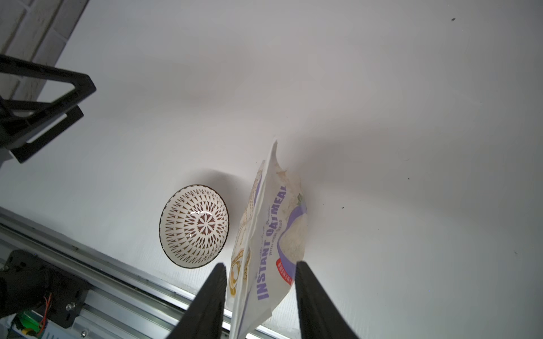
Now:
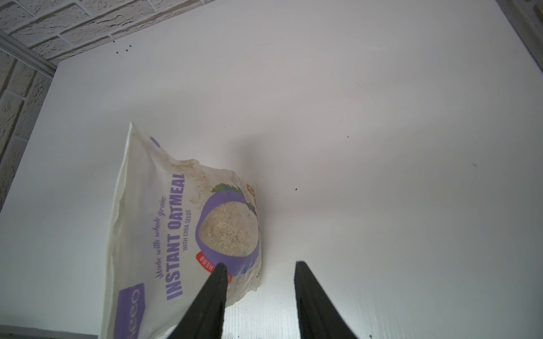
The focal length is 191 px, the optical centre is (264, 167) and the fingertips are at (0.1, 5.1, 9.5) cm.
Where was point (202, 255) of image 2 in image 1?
[280, 261]
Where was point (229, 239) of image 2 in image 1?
[294, 247]
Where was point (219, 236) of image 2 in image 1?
[289, 244]
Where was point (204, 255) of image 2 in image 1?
[281, 261]
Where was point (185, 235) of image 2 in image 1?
[272, 241]
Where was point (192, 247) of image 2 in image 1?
[274, 252]
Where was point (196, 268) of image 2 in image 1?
[275, 273]
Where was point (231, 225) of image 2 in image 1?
[299, 235]
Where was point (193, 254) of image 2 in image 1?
[275, 259]
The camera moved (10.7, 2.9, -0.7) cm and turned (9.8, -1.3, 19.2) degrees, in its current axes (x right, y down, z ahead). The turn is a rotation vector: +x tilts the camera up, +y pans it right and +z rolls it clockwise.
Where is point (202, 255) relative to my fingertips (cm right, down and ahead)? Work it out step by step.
In image 1: (280, 261)
Lens distortion: small
Without the rotation = (280, 261) rotated by (-9.8, 1.3, -19.2) degrees = (325, 293)
Parallax in x = 325 − 202 = 123 px
Pixels from centre = 325 − 264 = 61 px
Depth = (focal length × move right − pixels from centre × move ahead) ÷ parallax = (191 × 10.7 − 61 × (-0.7)) ÷ 123 = (2043.7 − (-42.7)) ÷ 123 = 2086.4 ÷ 123 = 17.0 cm
Right of the camera ≈ -5.5 cm
Down from the camera ≈ 7.3 cm
Offset = (right, down, depth) − fingertips = (-5.5, 7.3, 17.0) − (0.1, 5.1, 9.5) = (-5.6, 2.2, 7.5) cm
Between the fingers? no
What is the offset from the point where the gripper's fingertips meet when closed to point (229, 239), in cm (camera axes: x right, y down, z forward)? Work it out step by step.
In image 1: (294, 247)
Lens distortion: small
Without the rotation = (294, 247) rotated by (-9.8, 1.3, -19.2) degrees = (334, 272)
Parallax in x = 334 − 229 = 105 px
Pixels from centre = 334 − 264 = 70 px
Depth = (focal length × move right − pixels from centre × move ahead) ÷ parallax = (191 × 10.7 − 70 × (-0.7)) ÷ 105 = (2043.7 − (-49)) ÷ 105 = 2092.7 ÷ 105 = 19.9 cm
Right of the camera ≈ -3.7 cm
Down from the camera ≈ 7.1 cm
Offset = (right, down, depth) − fingertips = (-3.7, 7.1, 19.9) − (0.1, 5.1, 9.5) = (-3.8, 2.0, 10.4) cm
Between the fingers? no
